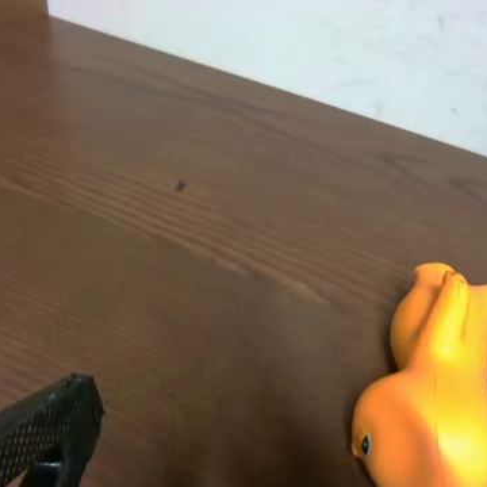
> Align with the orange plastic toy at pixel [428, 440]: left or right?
right
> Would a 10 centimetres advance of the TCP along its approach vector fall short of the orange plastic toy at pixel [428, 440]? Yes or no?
no
